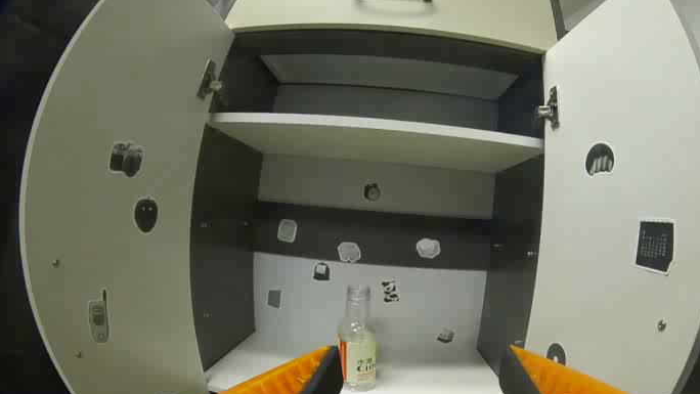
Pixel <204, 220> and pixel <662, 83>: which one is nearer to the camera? Pixel <662, 83>.
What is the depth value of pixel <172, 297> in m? Around 0.345 metres.
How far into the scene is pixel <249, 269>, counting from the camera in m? Around 0.643 metres.
